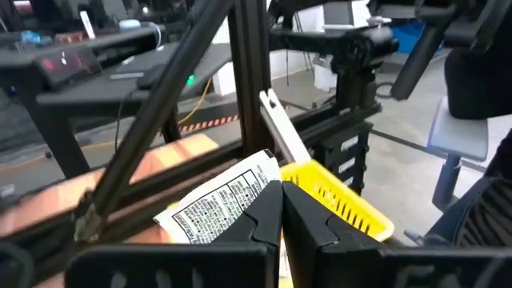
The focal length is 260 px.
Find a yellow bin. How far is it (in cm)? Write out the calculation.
Position in the image: (312, 177)
Endpoints: (289, 164), (392, 232)
Span in pixels = √((392 − 289)² + (232 − 164)²) = 123 px
Actual span ≈ 11.4 cm
Depth = focal length × actual span ÷ span in pixels = 260 × 11.4 ÷ 123 = 24.1 cm
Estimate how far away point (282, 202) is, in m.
0.085
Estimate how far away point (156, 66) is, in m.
0.663
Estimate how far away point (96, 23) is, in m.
0.845
